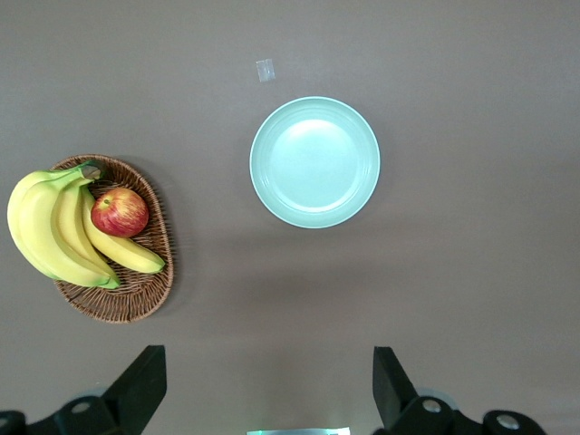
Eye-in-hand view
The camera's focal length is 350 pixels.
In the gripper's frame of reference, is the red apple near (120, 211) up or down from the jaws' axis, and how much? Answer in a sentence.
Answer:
From the hand camera's perspective, the red apple near (120, 211) is offset from the gripper centerline by 0.046 meters up.
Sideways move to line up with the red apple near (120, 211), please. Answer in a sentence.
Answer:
Laterally, the red apple near (120, 211) lies away from the gripper tips by 0.241 meters left.
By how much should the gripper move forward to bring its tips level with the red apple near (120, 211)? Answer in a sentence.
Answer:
In the pointing direction, the distance still to close between the jaws and the red apple near (120, 211) is 0.348 meters.
